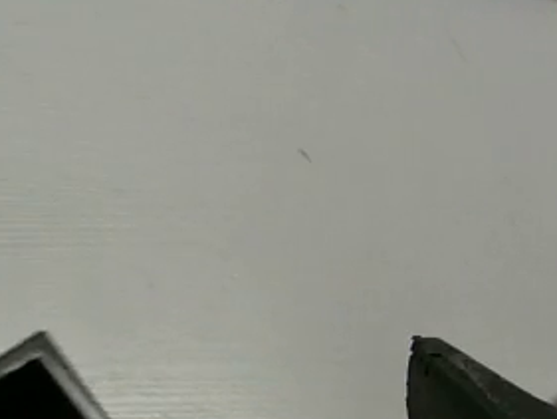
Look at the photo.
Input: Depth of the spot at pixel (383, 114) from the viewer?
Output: 0.547 m from the camera.
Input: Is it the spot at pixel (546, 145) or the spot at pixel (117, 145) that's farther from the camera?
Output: That's the spot at pixel (546, 145).
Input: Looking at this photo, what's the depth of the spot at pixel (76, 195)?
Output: 0.440 m from the camera.
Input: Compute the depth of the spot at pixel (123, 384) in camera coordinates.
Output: It's about 0.398 m away.
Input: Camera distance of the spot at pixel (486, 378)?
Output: Roughly 0.118 m from the viewpoint.
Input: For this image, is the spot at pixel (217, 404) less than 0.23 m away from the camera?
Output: no
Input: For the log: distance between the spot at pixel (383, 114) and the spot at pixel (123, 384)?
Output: Just about 0.264 m.
